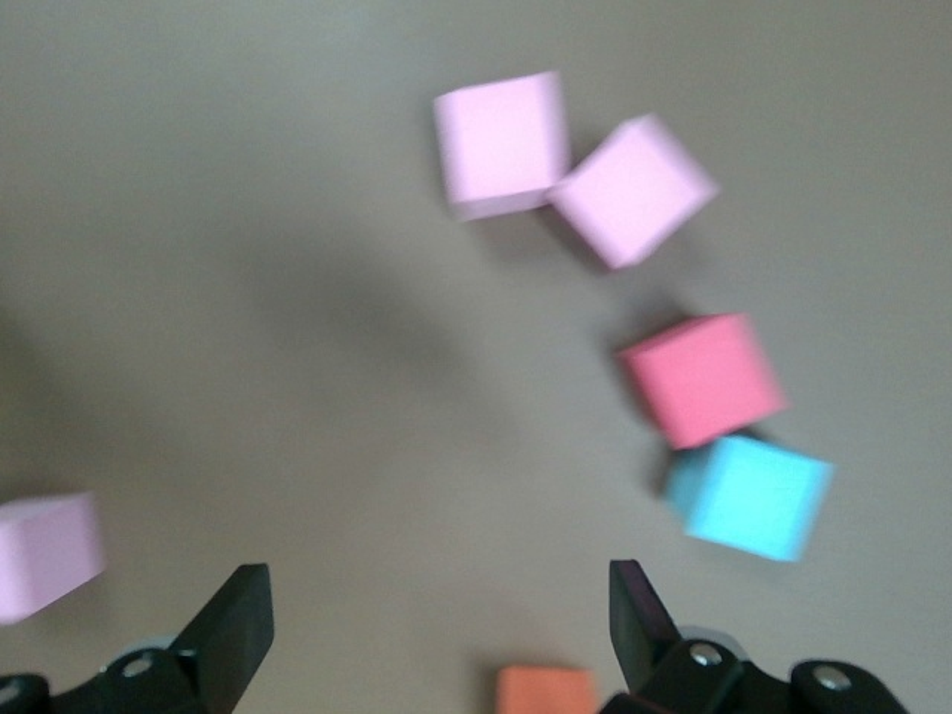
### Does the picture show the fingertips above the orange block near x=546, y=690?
yes

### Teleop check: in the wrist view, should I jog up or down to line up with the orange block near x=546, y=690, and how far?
down: 7.1 in

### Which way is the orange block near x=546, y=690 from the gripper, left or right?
right

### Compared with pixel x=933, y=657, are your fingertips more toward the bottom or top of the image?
top

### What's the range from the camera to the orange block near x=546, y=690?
14.7 in

